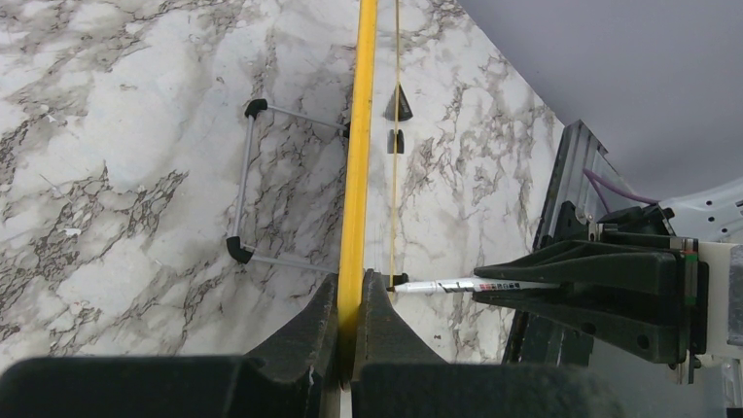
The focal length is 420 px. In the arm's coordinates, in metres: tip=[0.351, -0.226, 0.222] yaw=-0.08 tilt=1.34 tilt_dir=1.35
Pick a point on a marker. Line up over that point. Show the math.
Marker: pixel (462, 285)
Going straight down, the gripper lands at: (214, 355)
Gap right in the image ≈ 0.135 m
Gap up in the image ≈ 0.043 m
Image right, in the arm's axes = (cos(yaw), sin(yaw)) = (cos(-0.08), sin(-0.08)) = (0.997, -0.080)
Image up, in the arm's axes = (-sin(yaw), cos(yaw)) = (0.080, 0.997)
Move = gap right · image right + gap up · image up = 0.135 · (0.997, -0.080) + 0.043 · (0.080, 0.997) = (0.138, 0.032) m
Goal = tip + move = (0.351, -0.226) + (0.138, 0.032) = (0.489, -0.194) m
Distance to move = √(0.138² + 0.032²) = 0.142 m
Lined up to begin with (within 0.02 m)? 0.142 ≥ 0.02, so no
